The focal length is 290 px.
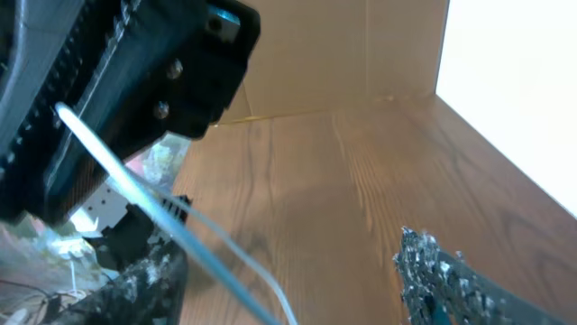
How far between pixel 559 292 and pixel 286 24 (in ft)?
2.608

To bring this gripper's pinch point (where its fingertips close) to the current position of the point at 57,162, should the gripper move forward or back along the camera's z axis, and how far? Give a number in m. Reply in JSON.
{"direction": "forward", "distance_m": 0.020}

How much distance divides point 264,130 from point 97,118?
2.660 feet

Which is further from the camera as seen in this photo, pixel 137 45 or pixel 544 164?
pixel 544 164

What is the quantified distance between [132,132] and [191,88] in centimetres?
3.3

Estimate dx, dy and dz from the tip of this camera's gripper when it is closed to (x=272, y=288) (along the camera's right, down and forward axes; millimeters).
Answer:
(-22, 180, 398)

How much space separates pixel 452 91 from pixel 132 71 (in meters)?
0.922

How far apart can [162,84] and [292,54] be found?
31.15 inches

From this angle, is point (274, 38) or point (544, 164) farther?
point (274, 38)

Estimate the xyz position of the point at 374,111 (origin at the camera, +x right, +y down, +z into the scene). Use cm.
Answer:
(27.4, -15.3, 90.3)

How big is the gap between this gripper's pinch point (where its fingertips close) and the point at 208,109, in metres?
0.089

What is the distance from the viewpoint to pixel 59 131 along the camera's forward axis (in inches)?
4.46

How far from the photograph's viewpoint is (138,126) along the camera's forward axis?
128mm

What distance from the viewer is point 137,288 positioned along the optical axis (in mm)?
70

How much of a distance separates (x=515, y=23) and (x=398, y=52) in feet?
1.041

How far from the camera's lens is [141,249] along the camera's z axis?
49.1cm

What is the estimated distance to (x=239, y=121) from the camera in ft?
3.245

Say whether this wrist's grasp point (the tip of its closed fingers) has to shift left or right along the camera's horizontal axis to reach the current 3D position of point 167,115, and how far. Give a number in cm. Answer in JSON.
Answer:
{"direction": "left", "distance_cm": 5.5}

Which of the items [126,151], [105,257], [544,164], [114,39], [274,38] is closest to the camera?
[114,39]

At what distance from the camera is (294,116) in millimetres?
957

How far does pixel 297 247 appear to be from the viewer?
550 millimetres

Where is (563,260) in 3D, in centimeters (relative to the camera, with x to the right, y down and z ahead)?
(43.1, 15.4, 45.2)

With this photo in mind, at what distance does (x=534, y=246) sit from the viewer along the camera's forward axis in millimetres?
478

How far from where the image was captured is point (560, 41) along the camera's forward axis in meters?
0.489

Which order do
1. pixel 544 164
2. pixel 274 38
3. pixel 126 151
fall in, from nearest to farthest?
pixel 126 151, pixel 544 164, pixel 274 38

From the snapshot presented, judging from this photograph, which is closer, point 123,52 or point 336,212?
point 123,52

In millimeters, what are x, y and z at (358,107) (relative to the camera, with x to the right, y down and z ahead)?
(232, -170, 934)
